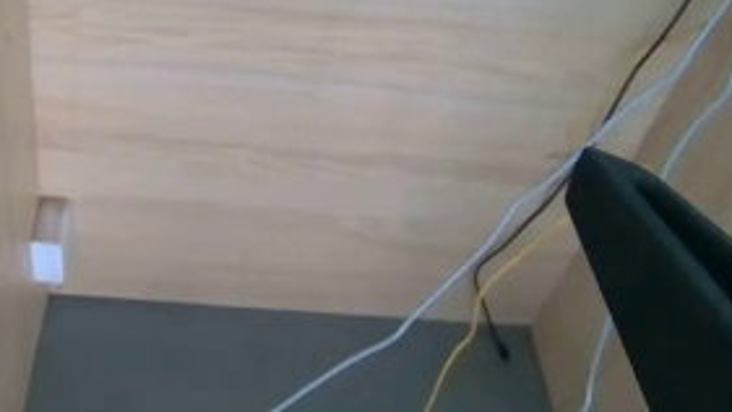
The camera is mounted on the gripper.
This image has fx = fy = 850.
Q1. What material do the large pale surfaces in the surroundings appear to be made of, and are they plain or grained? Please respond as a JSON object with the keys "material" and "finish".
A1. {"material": "wood", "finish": "grained"}

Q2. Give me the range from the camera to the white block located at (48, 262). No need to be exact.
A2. 1059 millimeters

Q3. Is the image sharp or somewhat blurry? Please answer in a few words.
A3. Somewhat blurry.

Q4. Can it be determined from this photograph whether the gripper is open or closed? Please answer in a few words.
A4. No, it cannot be determined.

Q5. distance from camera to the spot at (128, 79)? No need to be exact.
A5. 982 millimeters

